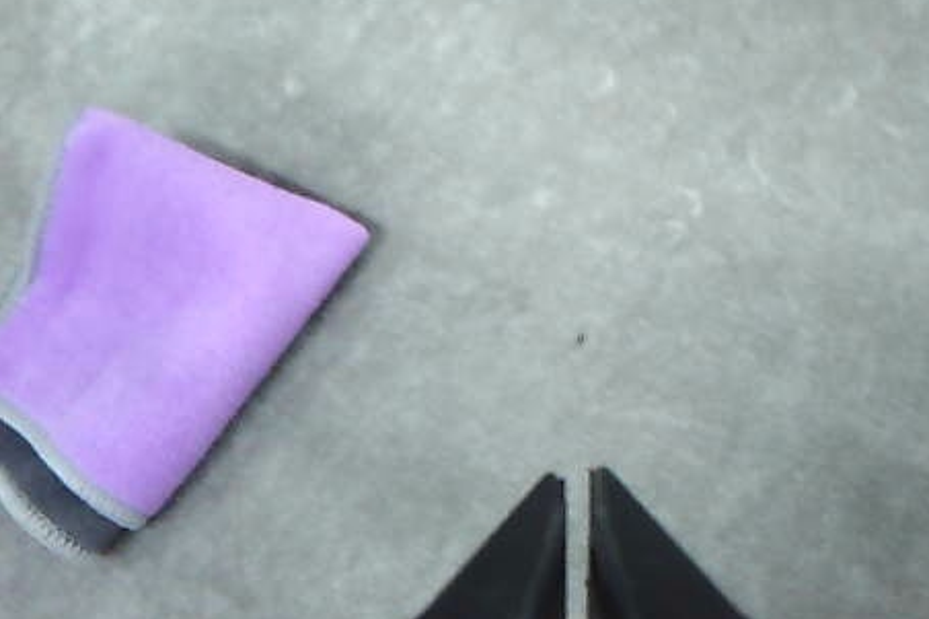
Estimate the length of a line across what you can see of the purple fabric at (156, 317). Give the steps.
Physical size ≈ 11.1 cm
Edges: (75, 489), (227, 167)
Size in the image = sqrt((227 - 75)^2 + (489 - 167)^2) = 356 px
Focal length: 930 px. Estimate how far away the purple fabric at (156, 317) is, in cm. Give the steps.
Distance from the camera = focal length * physical size / size in the image = 930 * 11.1 / 356 = 29.0 cm
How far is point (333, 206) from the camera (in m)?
0.338
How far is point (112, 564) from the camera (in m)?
0.292
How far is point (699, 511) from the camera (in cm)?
25.5
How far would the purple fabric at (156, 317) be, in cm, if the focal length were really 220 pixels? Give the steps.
Distance from the camera = focal length * physical size / size in the image = 220 * 11.1 / 356 = 6.9 cm
